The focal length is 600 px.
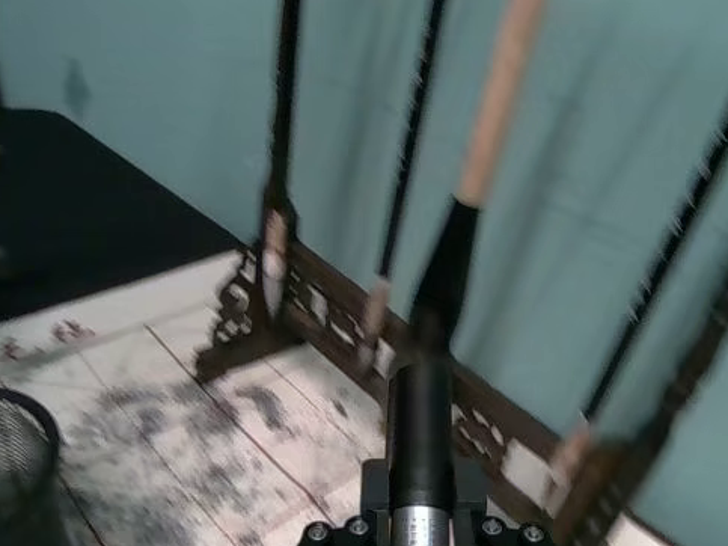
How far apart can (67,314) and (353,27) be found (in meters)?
0.267

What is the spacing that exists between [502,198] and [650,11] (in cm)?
12.2

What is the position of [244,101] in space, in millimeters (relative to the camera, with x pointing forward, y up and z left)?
(477, 135, 94)

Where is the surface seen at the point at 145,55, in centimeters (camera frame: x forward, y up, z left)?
(54.3, 19.4, 19.5)

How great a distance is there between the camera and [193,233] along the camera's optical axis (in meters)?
0.509

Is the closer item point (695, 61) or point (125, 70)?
point (695, 61)

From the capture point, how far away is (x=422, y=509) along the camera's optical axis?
14.9cm

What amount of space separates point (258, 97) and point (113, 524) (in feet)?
1.033

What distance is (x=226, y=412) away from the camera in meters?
0.352

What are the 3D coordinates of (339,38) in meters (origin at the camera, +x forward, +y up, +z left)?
(0.393, 0.153, 0.016)

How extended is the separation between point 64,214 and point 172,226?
90mm

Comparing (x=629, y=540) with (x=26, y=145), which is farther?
(x=26, y=145)

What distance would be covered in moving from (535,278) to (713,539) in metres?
0.175

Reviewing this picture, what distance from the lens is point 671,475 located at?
1.052 feet

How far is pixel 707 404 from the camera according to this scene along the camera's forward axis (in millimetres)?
294

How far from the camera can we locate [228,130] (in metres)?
0.504

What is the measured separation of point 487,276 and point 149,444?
0.221 m

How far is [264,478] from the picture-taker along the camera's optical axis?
1.040 feet

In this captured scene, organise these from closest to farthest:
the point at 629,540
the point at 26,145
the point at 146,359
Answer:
the point at 629,540 → the point at 146,359 → the point at 26,145

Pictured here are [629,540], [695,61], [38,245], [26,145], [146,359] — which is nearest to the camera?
[695,61]

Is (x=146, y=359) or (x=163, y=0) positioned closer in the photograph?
(x=146, y=359)

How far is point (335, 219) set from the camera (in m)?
0.453

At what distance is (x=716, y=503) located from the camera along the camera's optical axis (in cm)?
30.7
